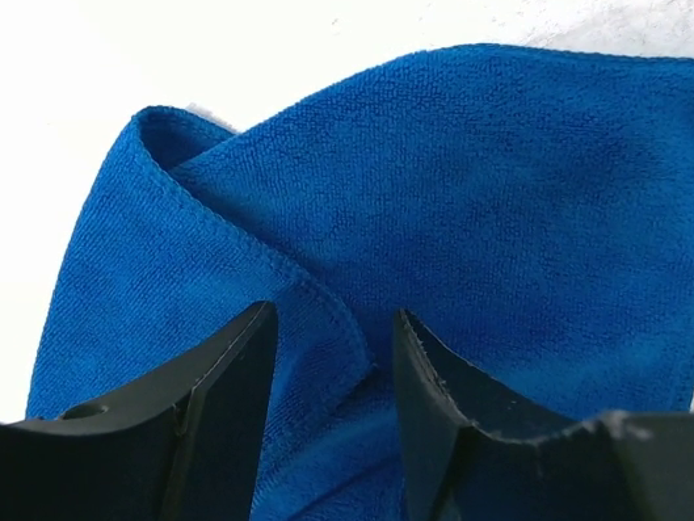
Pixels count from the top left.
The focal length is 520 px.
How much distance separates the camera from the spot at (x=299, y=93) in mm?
149 millimetres

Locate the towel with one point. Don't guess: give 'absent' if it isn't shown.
(x=483, y=189)

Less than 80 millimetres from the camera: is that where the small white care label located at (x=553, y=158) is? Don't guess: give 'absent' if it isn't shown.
absent

